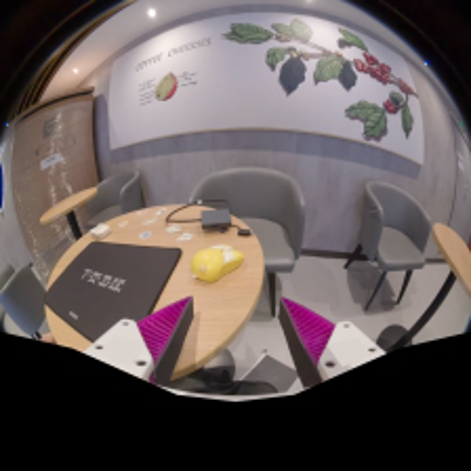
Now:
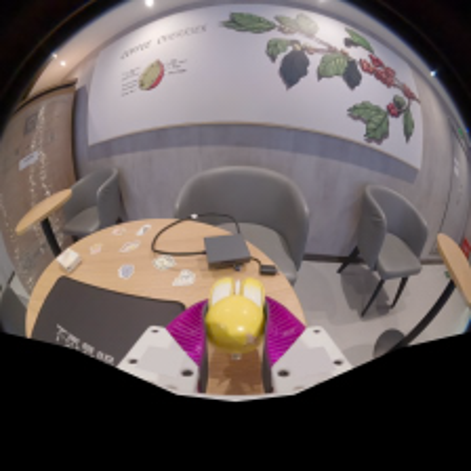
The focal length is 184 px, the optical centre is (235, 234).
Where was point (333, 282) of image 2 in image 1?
[338, 277]
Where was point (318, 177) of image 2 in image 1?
[321, 176]
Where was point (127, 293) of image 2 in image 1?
[144, 245]
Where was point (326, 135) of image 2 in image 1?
[326, 136]
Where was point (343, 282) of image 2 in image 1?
[349, 277]
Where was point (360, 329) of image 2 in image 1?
[363, 322]
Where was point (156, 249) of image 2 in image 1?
[168, 220]
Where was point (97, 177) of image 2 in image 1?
[120, 178]
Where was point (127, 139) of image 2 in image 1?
[147, 144]
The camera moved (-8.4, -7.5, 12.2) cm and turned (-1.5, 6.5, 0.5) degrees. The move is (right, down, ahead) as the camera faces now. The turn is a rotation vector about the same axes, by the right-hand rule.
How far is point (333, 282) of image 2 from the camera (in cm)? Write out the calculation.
Same point in image 1: (338, 277)
Lens distortion: too large to triangulate
Estimated depth ≈ 131.7 cm
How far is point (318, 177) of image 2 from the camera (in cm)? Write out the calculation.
Same point in image 1: (321, 176)
Lens distortion: too large to triangulate
Estimated depth ≈ 114.4 cm
